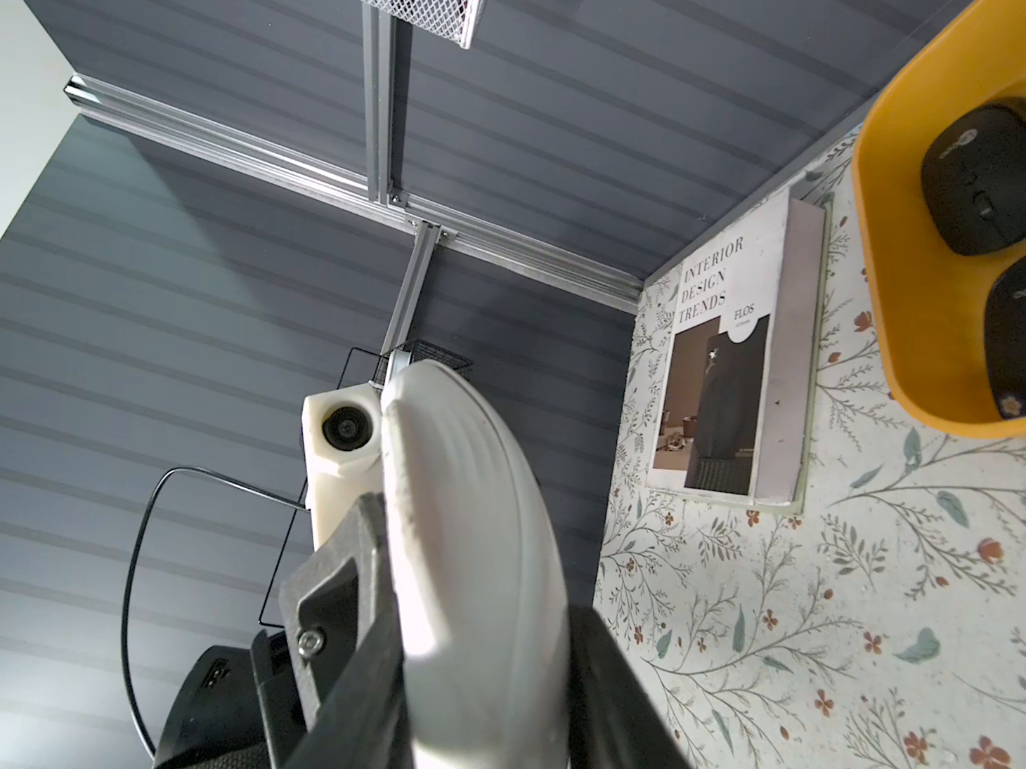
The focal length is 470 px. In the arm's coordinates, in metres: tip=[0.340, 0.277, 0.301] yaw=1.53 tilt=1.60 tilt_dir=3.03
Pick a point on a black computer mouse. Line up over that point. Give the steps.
Black computer mouse: pixel (994, 180)
Spot straight below the gripper: right of the picture
Error right in the picture ≈ 0.167 m (measured parallel to the ground, though from here the point appears left of the landing spot)
Error up in the picture ≈ 0.227 m
Picture right, in the arm's axes = (cos(yaw), sin(yaw)) = (cos(1.53), sin(1.53)) = (0.041, 0.999)
Picture up, in the arm's axes = (-sin(yaw), cos(yaw)) = (-0.999, 0.041)
Move = error right * picture right + error up * picture up = 0.167 * (0.041, 0.999) + 0.227 * (-0.999, 0.041) = (-0.220, 0.176) m
Goal = tip + move = (0.340, 0.277) + (-0.220, 0.176) = (0.120, 0.453) m
Distance to move = sqrt((-0.220)^2 + 0.176^2) = 0.282 m
Already lined up (within 0.02 m)? 0.282 >= 0.02, so no
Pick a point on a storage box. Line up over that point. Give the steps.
Storage box: pixel (1017, 27)
Spot straight below the gripper: right of the picture
Error right in the picture ≈ 0.239 m (measured parallel to the ground, though from here the point appears left of the landing spot)
Error up in the picture ≈ 0.249 m
Picture right, in the arm's axes = (cos(yaw), sin(yaw)) = (cos(1.53), sin(1.53)) = (0.041, 0.999)
Picture up, in the arm's axes = (-sin(yaw), cos(yaw)) = (-0.999, 0.041)
Move = error right * picture right + error up * picture up = 0.239 * (0.041, 0.999) + 0.249 * (-0.999, 0.041) = (-0.239, 0.249) m
Goal = tip + move = (0.340, 0.277) + (-0.239, 0.249) = (0.101, 0.526) m
Distance to move = sqrt((-0.239)^2 + 0.249^2) = 0.345 m
Already lined up (within 0.02 m)? 0.345 >= 0.02, so no
